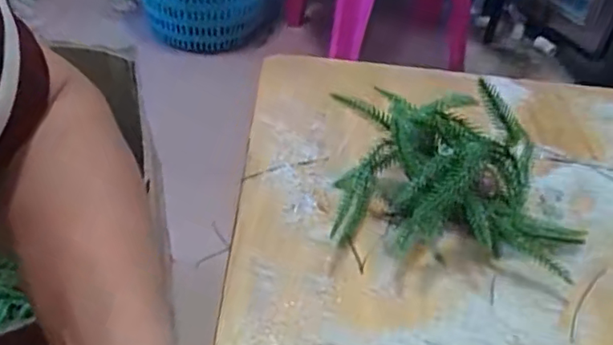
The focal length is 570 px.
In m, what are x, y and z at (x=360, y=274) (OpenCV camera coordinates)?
(0.033, 0.063, 0.350)

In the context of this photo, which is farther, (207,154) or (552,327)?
(207,154)

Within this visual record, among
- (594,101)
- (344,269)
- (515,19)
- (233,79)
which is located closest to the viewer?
(344,269)

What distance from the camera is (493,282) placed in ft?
1.160

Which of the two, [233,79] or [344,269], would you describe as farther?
[233,79]

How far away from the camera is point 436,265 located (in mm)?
361

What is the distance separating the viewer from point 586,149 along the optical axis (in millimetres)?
465

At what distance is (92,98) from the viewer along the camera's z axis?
1.011 feet

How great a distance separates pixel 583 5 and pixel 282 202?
2.096 metres

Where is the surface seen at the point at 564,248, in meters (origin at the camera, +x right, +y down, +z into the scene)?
(0.169, 0.050, 0.374)

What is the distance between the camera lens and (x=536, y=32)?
7.027 feet

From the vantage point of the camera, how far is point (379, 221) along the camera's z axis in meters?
0.387

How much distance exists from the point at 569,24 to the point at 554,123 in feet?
6.273

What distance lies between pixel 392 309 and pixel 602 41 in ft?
7.196

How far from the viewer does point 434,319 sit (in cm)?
32.7

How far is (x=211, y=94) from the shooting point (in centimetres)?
211.8

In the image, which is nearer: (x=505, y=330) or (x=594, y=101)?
(x=505, y=330)

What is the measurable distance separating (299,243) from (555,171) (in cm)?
21.5

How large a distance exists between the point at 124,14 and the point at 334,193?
193.9cm

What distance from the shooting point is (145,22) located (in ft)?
6.921

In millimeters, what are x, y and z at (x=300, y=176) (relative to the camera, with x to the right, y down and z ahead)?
(-4, 3, 408)

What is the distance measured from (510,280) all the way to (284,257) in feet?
0.464

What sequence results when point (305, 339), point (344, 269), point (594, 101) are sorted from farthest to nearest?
1. point (594, 101)
2. point (344, 269)
3. point (305, 339)
